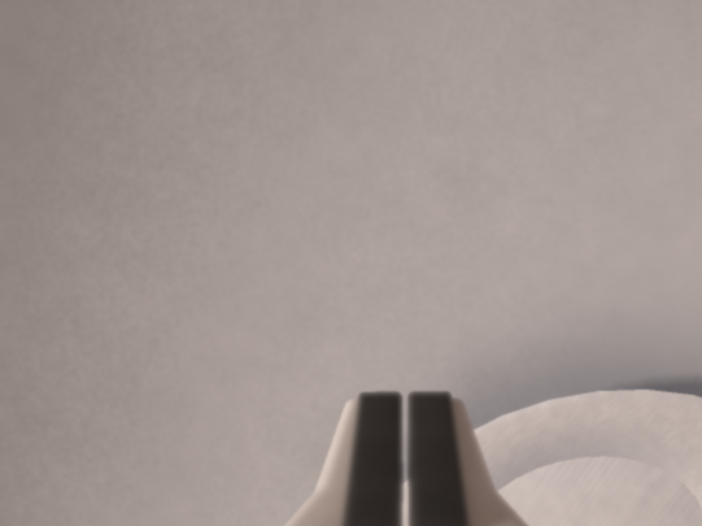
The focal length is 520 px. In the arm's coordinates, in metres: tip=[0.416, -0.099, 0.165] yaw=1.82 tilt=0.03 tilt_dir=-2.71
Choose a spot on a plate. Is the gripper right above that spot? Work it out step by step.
Plate: at (659, 494)
Where the gripper would land: (405, 243)
Error right in the image ≈ 0.094 m
Error up in the image ≈ -0.097 m
Image right, in the arm's axes = (cos(yaw), sin(yaw)) = (cos(1.82), sin(1.82)) = (-0.247, 0.969)
Image up, in the arm's axes = (-sin(yaw), cos(yaw)) = (-0.969, -0.247)
Move = error right * image right + error up * image up = 0.094 * (-0.247, 0.969) + (-0.097) * (-0.969, -0.247) = (0.071, 0.115) m
Goal = tip + move = (0.416, -0.099) + (0.071, 0.115) = (0.487, 0.016) m
Distance to move = sqrt(0.071^2 + 0.115^2) = 0.135 m
Lined up (within 0.02 m)? 0.135 >= 0.02, so no
